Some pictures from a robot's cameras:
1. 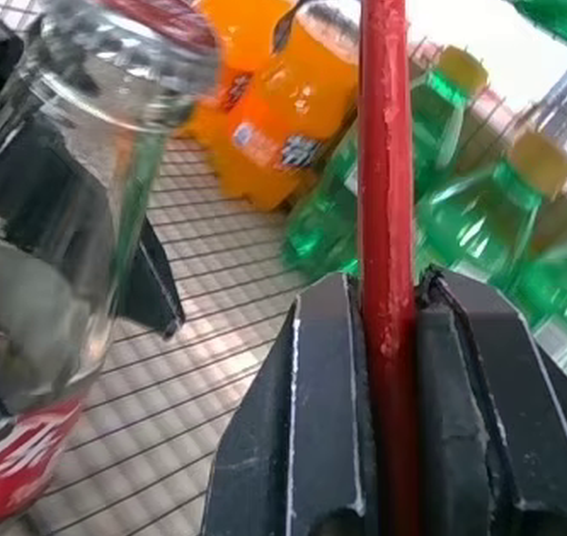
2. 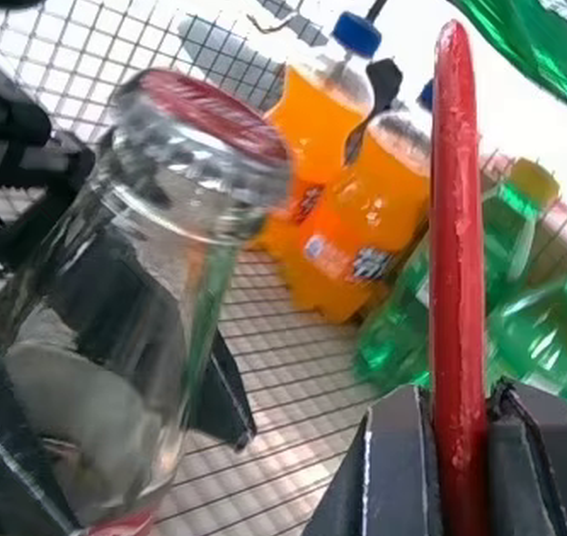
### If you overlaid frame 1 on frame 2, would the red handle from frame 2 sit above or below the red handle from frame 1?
Below.

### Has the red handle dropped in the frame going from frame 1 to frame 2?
Yes.

